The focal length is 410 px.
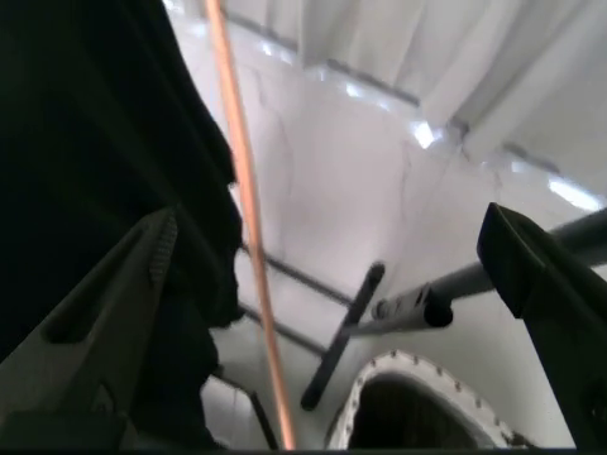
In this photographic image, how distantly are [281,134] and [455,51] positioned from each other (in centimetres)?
50.0

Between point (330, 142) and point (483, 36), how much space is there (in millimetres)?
477

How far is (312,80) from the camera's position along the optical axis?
1.232 m

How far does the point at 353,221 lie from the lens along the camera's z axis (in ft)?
3.668

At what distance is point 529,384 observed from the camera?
40.42 inches

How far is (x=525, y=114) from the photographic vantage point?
3.054 ft

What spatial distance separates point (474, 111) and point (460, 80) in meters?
0.137

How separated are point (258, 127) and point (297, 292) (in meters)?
0.491

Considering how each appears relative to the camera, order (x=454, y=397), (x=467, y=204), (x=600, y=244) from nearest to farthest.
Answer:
(x=600, y=244) → (x=454, y=397) → (x=467, y=204)

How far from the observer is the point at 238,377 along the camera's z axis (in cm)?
101.6

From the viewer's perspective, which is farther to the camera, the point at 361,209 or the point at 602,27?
the point at 361,209

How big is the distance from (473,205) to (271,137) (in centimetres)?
60.1

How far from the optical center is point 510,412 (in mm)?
1005

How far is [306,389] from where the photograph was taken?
1.001m

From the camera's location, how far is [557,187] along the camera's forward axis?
1.157m

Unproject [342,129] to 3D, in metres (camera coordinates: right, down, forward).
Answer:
(0.110, -0.285, 1.192)

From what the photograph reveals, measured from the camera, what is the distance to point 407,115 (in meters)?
1.195

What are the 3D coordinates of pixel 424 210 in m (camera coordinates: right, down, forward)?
(0.329, -0.047, 1.128)

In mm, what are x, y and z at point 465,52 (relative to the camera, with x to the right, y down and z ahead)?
(352, -381, 887)

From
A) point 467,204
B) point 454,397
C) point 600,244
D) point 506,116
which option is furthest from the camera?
point 467,204

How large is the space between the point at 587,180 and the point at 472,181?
11.95 inches

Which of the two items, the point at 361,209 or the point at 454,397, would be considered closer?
the point at 454,397
